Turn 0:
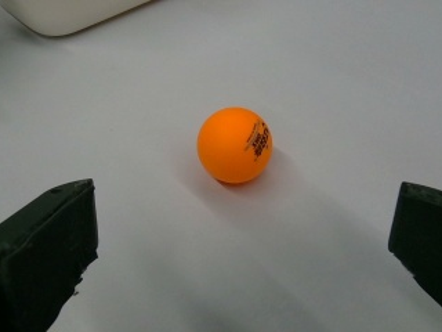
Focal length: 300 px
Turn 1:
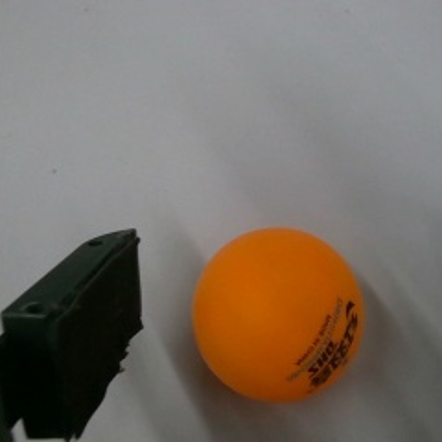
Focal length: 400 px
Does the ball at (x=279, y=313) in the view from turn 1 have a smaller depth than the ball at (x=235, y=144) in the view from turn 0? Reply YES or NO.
YES.
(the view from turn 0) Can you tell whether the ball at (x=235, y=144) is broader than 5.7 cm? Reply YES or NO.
NO.
